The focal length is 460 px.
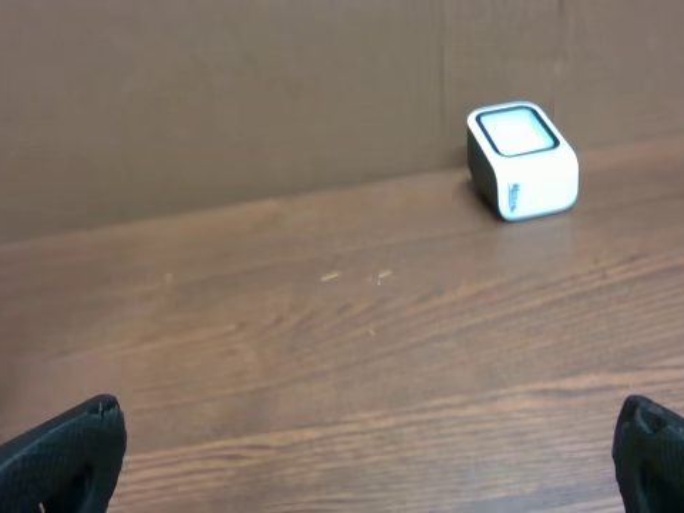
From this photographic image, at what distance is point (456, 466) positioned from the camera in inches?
10.61

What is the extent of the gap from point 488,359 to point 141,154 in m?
0.494

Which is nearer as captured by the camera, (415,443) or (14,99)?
(415,443)

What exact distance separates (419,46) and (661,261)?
1.156 ft

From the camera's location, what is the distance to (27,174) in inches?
23.92

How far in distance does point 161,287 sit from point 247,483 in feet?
0.855

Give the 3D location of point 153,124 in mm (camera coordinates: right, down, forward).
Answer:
(-232, -163, 581)

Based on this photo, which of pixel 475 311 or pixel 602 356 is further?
pixel 475 311

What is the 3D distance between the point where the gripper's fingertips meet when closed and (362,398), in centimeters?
23.7

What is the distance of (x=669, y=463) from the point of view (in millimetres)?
70

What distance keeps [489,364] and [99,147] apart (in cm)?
53.4

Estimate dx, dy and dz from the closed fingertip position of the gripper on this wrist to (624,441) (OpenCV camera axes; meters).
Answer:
(0.048, 0.000, -0.013)

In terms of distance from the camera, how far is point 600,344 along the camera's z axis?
12.93 inches

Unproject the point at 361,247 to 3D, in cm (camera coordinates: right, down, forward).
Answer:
(2.1, -1.0, 49.0)

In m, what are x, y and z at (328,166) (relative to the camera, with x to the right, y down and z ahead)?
(-0.017, -0.121, 0.622)

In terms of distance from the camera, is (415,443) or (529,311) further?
(529,311)

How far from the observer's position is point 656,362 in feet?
1.008

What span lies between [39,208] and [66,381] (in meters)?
0.349

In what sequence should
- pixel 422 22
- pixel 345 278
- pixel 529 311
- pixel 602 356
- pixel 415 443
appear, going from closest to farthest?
pixel 415 443 < pixel 602 356 < pixel 529 311 < pixel 345 278 < pixel 422 22

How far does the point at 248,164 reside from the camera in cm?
61.6

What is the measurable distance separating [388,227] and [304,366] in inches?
8.41

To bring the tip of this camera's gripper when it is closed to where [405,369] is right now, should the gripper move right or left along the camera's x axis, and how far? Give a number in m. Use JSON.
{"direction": "right", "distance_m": 0.043}

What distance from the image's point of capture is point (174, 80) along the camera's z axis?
0.554 metres

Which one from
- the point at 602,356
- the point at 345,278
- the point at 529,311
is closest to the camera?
the point at 602,356

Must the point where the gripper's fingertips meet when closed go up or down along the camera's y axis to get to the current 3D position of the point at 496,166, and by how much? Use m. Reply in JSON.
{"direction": "up", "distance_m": 0.126}

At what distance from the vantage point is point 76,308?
18.65 inches

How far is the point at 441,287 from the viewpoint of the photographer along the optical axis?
1.356 ft
